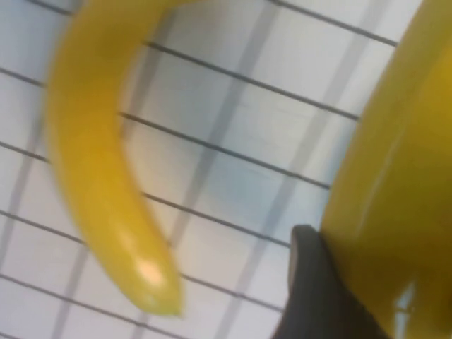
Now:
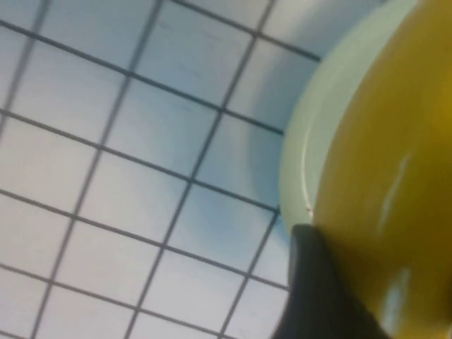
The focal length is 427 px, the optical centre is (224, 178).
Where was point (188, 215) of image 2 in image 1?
[266, 265]
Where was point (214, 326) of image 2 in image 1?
out of view
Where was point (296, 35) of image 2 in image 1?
[364, 106]
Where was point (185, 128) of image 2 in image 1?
[263, 187]
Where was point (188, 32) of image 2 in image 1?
[266, 107]
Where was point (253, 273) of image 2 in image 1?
hidden
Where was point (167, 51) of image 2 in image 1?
[248, 123]
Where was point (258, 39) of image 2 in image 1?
[329, 111]
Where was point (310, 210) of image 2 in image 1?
hidden
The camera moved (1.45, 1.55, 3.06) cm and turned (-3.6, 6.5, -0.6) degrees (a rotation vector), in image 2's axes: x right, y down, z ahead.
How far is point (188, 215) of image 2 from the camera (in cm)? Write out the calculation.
Same point in image 1: (266, 265)
Lens distortion: small
Without the rotation = (266, 265) rotated by (3.6, -6.5, 0.6) degrees = (216, 237)
Disparity in x = 216 - 188 = 28 px
Pixels from centre = 216 - 224 = -8 px
Depth = (focal length × move right - pixels from centre × move ahead) / disparity = (427 × 1.45 - (-8) × 3.06) / 28 = (619.15 - (-24.48)) / 28 = 643.63 / 28 = 23.0 cm
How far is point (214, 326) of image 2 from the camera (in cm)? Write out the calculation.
Same point in image 1: out of view, so can't triangulate
Depth ≈ 24.5 cm
